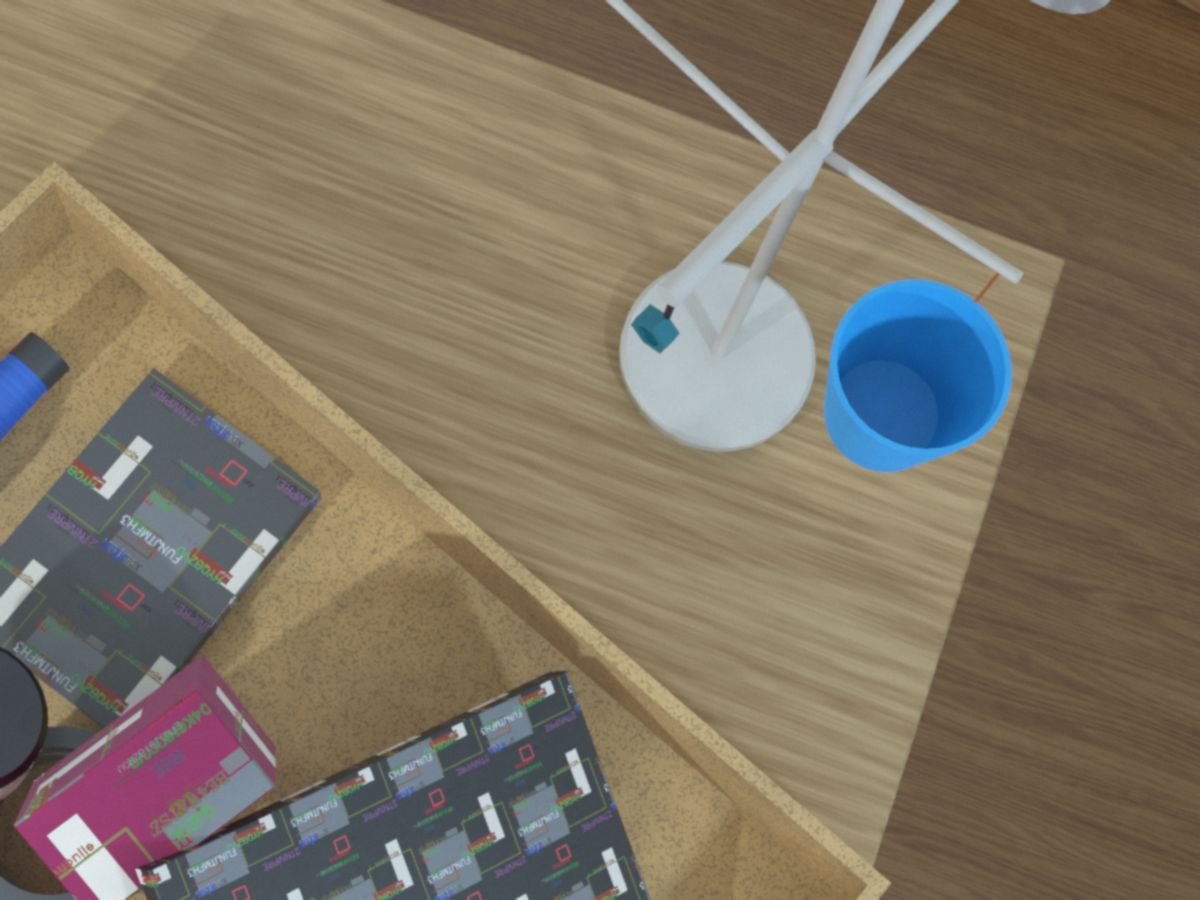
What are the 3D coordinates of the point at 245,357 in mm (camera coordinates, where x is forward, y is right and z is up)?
(1134, -197, 51)

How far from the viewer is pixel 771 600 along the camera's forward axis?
1181 mm

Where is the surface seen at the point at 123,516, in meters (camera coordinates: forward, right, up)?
(1.137, -0.265, -0.037)

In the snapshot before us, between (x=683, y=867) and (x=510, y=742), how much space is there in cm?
13.9

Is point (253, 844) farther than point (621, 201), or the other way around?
point (621, 201)

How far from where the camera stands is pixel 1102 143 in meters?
2.27

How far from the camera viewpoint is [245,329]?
1116mm

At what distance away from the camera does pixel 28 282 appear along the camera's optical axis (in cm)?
118.6

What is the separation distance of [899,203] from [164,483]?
46.3 centimetres

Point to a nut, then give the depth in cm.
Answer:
(655, 329), 92.6 cm

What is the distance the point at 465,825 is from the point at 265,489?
0.23 metres

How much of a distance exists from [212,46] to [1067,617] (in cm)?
120.7

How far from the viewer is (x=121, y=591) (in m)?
1.12

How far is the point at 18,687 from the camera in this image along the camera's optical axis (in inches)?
41.05

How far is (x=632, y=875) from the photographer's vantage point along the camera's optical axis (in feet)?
3.58

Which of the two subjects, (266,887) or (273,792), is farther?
(273,792)

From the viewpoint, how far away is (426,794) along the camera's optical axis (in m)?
1.04

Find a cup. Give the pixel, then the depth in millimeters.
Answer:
[914, 375], 992 millimeters
